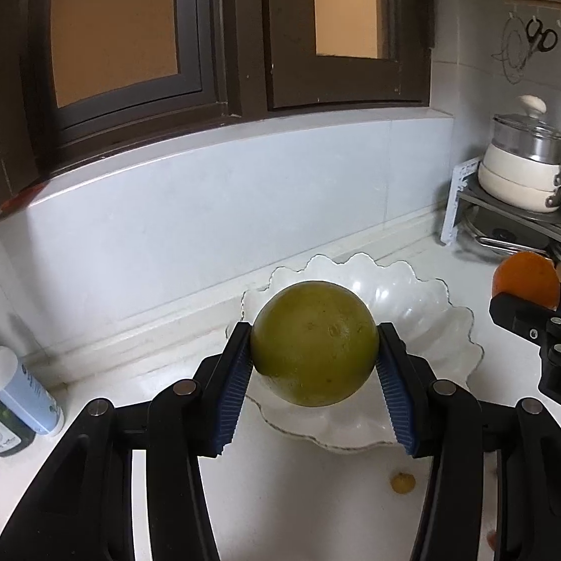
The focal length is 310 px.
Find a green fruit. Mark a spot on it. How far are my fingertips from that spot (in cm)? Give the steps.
Where the fingertips would meet: pixel (313, 330), depth ≈ 13.1 cm
Green fruit: pixel (315, 336), depth ≈ 9.2 cm
Ahead = object depth - fingertip depth = 9.2 - 13.1 = -3.9 cm
Right of the fingertips ≈ 0.1 cm
Down from the fingertips ≈ -0.8 cm
Total distance = √(ahead² + right² + down²) = √((-3.9)² + 0.1² + (-0.8)²) = 4.0 cm
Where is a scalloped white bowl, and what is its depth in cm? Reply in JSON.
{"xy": [432, 327], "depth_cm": 36.4}
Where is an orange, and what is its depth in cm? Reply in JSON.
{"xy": [526, 275], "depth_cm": 13.7}
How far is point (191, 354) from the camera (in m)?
0.38
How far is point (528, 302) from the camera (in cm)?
12.8
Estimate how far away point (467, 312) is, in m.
0.33
